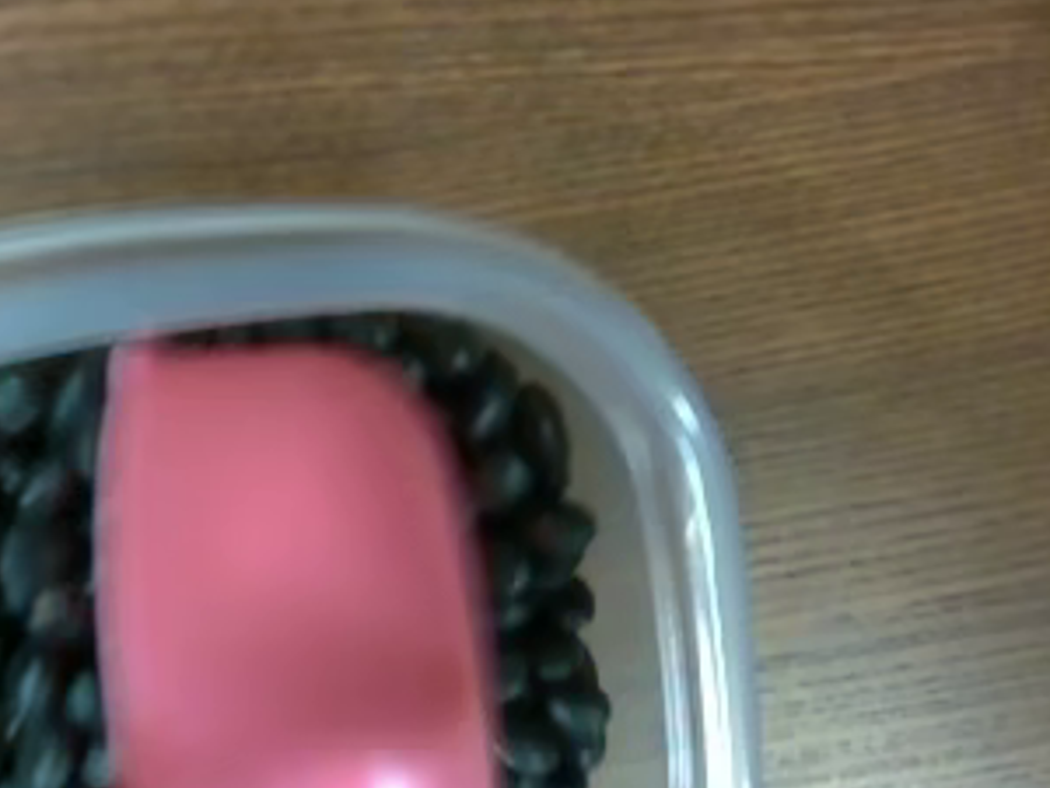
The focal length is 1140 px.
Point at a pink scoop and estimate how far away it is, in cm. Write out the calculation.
Position in the image: (288, 572)
Opposite edges: (106, 676), (486, 635)
Size in pixels = √((486 − 106)² + (676 − 635)²) = 382 px
Actual size ≈ 4.2 cm
Depth = focal length × actual size / size in pixels = 1140 × 4.2 / 382 = 12.5 cm
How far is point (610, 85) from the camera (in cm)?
18.8
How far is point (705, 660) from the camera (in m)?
0.139
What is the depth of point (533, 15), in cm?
18.4
